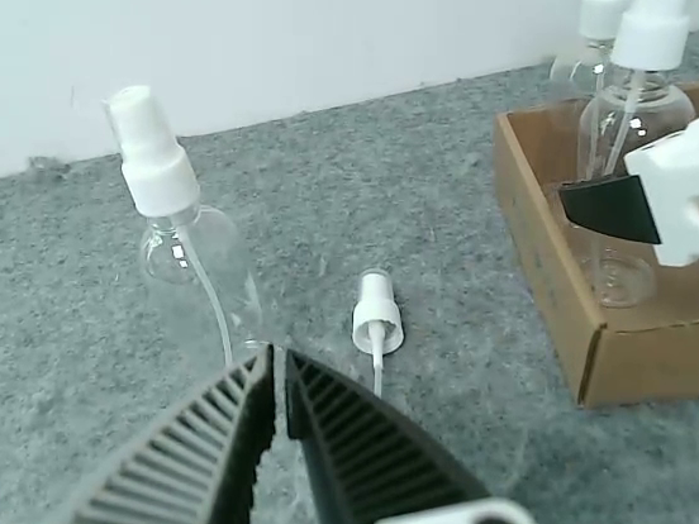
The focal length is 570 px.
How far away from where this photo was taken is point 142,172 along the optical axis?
8.76 inches

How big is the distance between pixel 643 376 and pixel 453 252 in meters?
0.164

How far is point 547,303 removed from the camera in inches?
12.48

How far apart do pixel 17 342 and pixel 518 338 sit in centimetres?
34.0

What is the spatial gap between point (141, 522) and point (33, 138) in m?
0.623

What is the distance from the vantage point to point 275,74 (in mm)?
580

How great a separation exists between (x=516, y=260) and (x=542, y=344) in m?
0.073

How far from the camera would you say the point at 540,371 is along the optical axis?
317 millimetres

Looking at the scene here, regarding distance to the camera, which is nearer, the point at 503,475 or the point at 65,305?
the point at 503,475

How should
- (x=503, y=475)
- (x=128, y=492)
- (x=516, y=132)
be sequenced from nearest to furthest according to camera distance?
(x=128, y=492)
(x=503, y=475)
(x=516, y=132)

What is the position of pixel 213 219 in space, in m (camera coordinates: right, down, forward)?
(-0.063, -0.020, 0.264)

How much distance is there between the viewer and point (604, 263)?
32.9 cm

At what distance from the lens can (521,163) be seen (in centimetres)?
34.7

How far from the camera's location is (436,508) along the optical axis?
0.082m

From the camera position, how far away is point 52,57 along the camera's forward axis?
0.543 metres

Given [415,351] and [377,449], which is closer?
[377,449]

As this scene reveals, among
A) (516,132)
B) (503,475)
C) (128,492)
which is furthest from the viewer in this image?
(516,132)

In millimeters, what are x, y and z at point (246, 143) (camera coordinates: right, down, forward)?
(-102, -117, 562)

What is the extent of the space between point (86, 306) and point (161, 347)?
0.083m

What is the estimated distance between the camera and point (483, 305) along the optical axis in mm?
363

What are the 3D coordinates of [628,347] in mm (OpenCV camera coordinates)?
(118, 36, 247)

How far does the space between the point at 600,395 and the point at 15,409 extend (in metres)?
0.343
